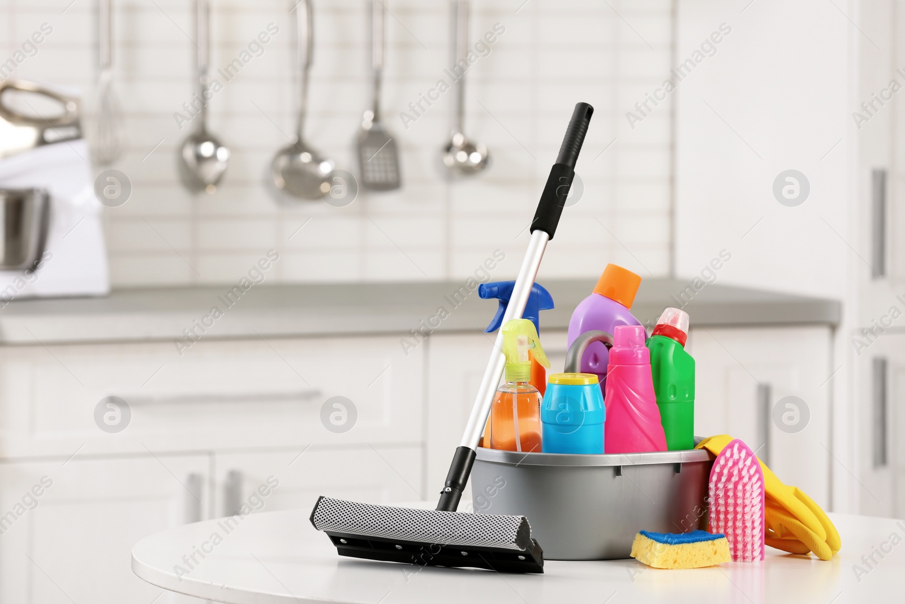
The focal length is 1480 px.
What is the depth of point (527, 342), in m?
1.577
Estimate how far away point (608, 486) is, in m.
1.538
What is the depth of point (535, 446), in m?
1.585
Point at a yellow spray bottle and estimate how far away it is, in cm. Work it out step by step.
Location: (518, 391)
Edge pixels: (514, 450), (523, 318)
Apparent size = √((523 − 514)² + (450 − 318)²) = 132 px
True size ≈ 14.2 cm
Depth = focal length × true size ÷ apparent size = 1480 × 14.2 ÷ 132 = 159.2 cm
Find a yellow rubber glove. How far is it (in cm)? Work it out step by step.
Location: (789, 513)
Edge pixels: (710, 437), (831, 555)
Apparent size = √((831 − 710)² + (555 − 437)²) = 169 px
True size ≈ 18.1 cm
Depth = focal length × true size ÷ apparent size = 1480 × 18.1 ÷ 169 = 158.5 cm
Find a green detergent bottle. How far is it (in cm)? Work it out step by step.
Location: (672, 378)
Edge pixels: (669, 308), (680, 449)
Apparent size = √((680 − 669)² + (449 − 308)²) = 141 px
True size ≈ 15.3 cm
Depth = focal length × true size ÷ apparent size = 1480 × 15.3 ÷ 141 = 160.6 cm
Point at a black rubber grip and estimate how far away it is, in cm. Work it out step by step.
Location: (561, 173)
Edge pixels: (543, 231), (585, 102)
Apparent size = √((585 − 543)² + (231 − 102)²) = 136 px
True size ≈ 15.0 cm
Depth = focal length × true size ÷ apparent size = 1480 × 15.0 ÷ 136 = 163.2 cm
